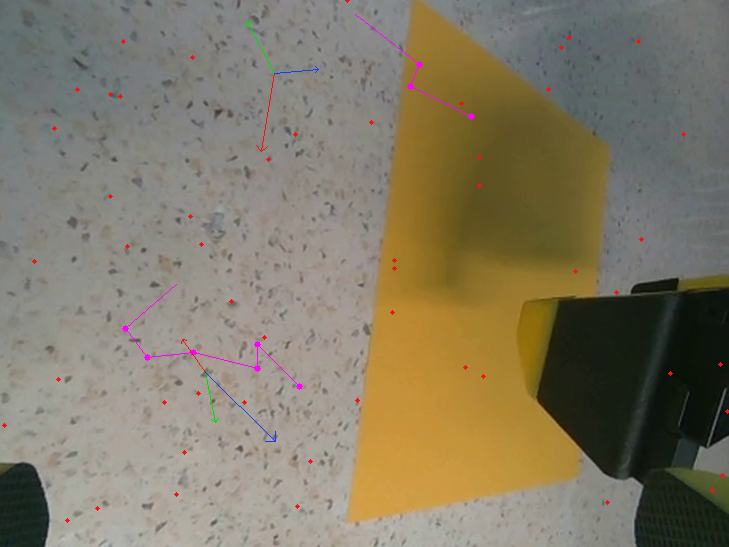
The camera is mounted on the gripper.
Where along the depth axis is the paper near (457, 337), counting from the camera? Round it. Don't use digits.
twenty-six centimetres
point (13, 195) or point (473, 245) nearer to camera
point (13, 195)
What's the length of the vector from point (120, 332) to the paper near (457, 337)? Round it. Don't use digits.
fifteen centimetres
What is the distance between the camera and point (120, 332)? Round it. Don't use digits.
fifteen centimetres
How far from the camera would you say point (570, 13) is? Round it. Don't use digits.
thirty-four centimetres
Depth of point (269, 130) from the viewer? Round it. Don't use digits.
eighteen centimetres
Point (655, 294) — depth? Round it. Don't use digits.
eighteen centimetres
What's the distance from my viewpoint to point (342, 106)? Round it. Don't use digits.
twenty-one centimetres
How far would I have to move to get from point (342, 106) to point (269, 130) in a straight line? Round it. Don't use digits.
three centimetres
